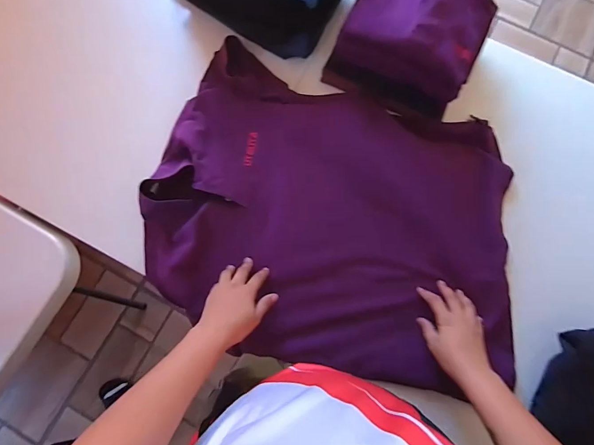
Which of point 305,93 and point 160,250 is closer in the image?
point 160,250

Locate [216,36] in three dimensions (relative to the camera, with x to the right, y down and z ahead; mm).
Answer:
(-173, -398, 729)

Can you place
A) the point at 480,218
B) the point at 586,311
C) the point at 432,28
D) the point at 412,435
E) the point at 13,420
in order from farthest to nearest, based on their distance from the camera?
the point at 13,420 → the point at 586,311 → the point at 480,218 → the point at 432,28 → the point at 412,435

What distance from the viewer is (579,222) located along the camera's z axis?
2.769 feet

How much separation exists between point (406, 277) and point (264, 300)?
0.26 m

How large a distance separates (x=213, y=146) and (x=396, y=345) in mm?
471

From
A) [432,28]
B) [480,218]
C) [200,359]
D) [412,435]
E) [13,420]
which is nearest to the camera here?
[412,435]

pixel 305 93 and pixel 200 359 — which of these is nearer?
pixel 200 359

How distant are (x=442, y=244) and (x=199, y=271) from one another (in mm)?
429

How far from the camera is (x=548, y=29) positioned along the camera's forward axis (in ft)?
5.37

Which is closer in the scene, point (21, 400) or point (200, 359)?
point (200, 359)

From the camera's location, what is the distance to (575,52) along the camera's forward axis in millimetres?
1590

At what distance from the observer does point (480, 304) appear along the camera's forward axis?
0.60 meters

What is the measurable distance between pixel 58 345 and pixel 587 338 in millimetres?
1466

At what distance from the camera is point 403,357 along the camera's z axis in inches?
23.45

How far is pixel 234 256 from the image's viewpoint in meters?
0.62

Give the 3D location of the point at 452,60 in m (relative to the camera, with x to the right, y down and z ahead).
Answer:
(0.253, -0.266, 0.565)

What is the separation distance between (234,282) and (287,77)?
428mm

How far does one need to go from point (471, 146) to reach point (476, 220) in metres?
0.14

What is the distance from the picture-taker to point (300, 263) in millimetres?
641

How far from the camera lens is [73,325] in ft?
4.08

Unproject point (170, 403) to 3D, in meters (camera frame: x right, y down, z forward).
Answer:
(-0.140, 0.200, 0.392)

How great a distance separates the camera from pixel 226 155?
632 millimetres
